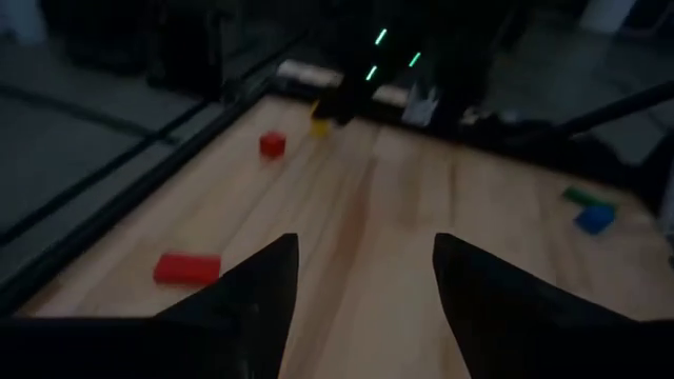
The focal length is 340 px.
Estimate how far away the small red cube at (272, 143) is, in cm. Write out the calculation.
Physical size ~ 4.1 cm
Endpoints: (272, 132), (272, 158)
Apparent size = 158 - 132 = 26 px
Distance = focal length * physical size / apparent size = 340 * 4.1 / 26 = 53.6 cm
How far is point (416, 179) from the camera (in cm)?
54.7
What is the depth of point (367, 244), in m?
0.427
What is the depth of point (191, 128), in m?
2.022
